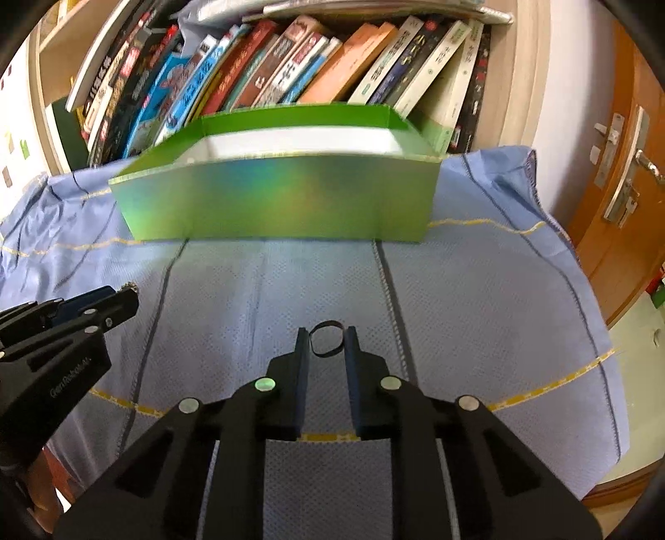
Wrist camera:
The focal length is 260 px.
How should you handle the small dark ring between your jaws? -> Grip it gently and keep it steady
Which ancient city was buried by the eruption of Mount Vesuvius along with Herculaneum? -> Pompeii was buried along with Herculaneum when Vesuvius erupted in AD 79.
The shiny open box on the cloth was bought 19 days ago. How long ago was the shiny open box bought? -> 19 days ago
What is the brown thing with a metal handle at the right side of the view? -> A door
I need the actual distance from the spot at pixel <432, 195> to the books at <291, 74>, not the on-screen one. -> roughly 253 mm
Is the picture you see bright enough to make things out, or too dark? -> Bright enough
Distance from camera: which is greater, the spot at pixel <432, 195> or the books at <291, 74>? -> the books at <291, 74>
